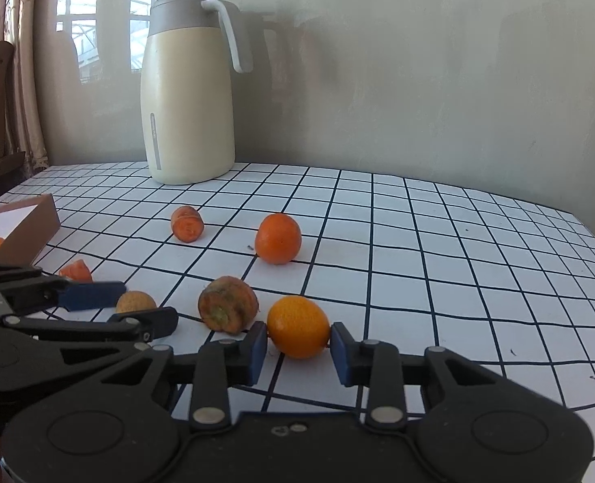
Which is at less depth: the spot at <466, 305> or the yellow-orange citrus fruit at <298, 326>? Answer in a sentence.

The nearer one is the yellow-orange citrus fruit at <298, 326>.

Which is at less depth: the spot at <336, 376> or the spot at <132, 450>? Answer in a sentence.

The nearer one is the spot at <132, 450>.

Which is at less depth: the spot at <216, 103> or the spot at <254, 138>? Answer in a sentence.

The nearer one is the spot at <216, 103>.

